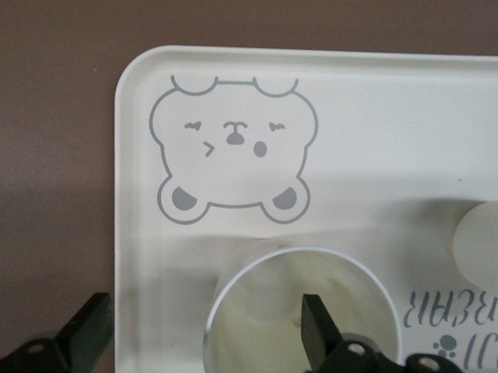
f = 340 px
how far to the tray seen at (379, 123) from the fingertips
Close to 15.6 cm.
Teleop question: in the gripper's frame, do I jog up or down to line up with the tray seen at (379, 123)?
It's up in the gripper's frame.
